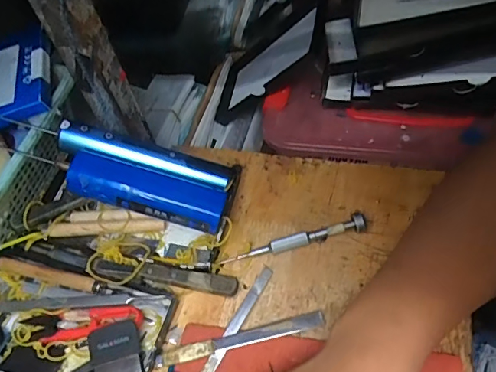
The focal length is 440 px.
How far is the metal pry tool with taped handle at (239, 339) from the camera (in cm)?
33.6
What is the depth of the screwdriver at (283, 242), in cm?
37.2
